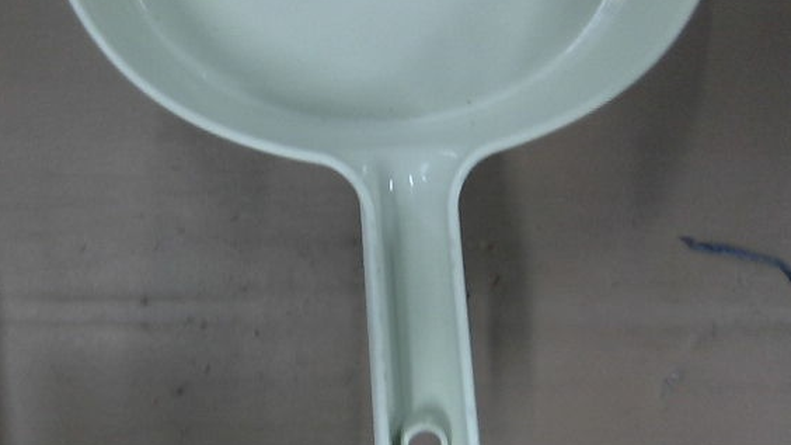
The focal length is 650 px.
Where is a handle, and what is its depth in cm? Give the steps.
Position in the image: (424, 395)
Opposite edges: (372, 381), (471, 375)
Apparent size = sqrt((471 - 372)**2 + (381 - 375)**2) = 99 px
True size ~ 3.0 cm
Depth = focal length * true size / apparent size = 650 * 3.0 / 99 = 19.7 cm
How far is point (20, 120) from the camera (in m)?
0.255
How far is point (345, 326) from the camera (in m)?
0.273
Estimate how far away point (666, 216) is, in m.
0.270
